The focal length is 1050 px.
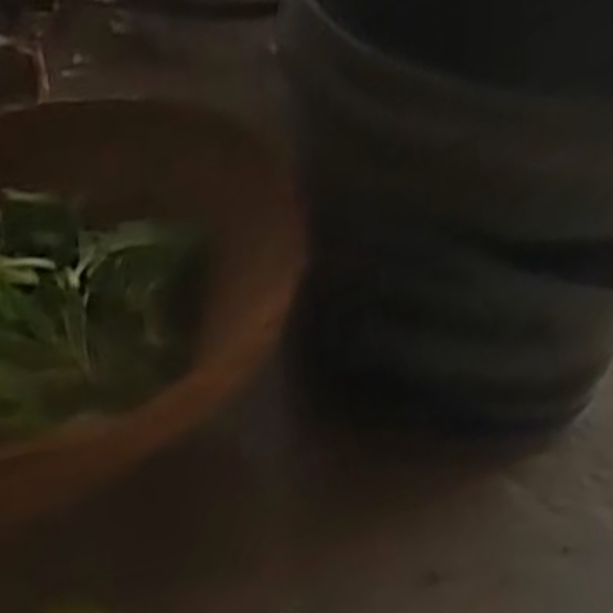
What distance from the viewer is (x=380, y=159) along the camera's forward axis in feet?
1.845

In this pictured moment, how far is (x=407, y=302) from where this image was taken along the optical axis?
60.7cm

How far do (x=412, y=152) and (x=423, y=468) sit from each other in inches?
8.84

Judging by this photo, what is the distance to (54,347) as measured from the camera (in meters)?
0.576

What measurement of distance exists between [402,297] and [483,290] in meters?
0.045

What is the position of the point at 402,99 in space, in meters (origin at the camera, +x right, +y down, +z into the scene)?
(0.045, -0.100, 0.541)

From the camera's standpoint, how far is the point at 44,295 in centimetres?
59.9

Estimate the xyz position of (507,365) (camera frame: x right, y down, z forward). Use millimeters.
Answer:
(118, 36, 640)

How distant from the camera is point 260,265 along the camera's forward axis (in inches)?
23.96

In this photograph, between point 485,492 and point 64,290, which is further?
point 485,492

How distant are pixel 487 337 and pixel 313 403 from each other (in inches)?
4.33

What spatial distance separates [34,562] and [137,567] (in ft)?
0.218

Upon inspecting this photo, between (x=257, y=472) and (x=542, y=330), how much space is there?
7.55 inches

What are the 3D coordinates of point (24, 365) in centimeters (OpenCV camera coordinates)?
(-15.3, 3.1, 55.6)

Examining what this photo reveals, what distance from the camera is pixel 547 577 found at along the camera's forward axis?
634 millimetres

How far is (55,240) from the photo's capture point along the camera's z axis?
0.639m

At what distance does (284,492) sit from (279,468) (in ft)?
0.057

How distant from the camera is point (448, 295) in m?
0.605

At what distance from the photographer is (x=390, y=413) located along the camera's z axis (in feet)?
2.167
